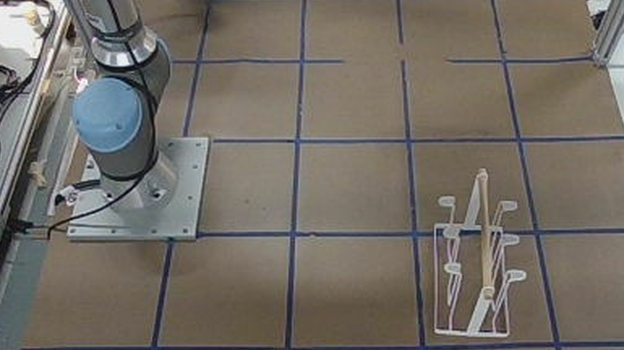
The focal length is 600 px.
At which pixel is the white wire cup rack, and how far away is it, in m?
(470, 255), 1.143 m
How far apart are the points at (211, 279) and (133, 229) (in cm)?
19.5
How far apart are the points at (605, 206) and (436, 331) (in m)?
0.446
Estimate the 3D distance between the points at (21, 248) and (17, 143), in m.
0.386
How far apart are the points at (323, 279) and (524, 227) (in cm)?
41.2
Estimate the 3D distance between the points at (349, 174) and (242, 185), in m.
0.224
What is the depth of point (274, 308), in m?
1.104
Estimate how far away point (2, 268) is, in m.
2.067
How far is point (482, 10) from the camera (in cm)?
150.7
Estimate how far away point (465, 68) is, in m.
1.402
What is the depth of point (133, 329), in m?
1.083
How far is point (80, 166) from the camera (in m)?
1.262
